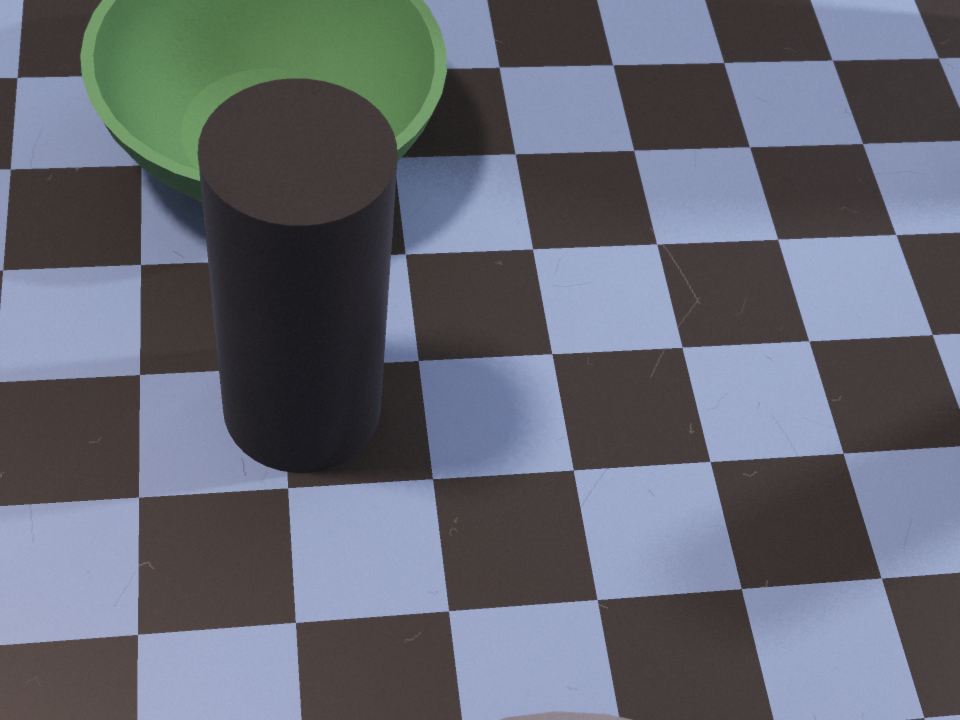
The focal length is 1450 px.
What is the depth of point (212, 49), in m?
0.39
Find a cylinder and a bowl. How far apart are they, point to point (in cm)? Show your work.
Cylinder: at (299, 267), depth ≈ 26.6 cm
Bowl: at (244, 45), depth ≈ 39.1 cm
Difference across the image ≈ 7.4 cm
Depth difference = 39.1 − 26.6 = 12.5 cm
Total distance = √(difference across the image² + depth difference²) = √(7.4² + 12.5²) = 14.5 cm
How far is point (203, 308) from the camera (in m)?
0.35
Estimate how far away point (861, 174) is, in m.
0.40
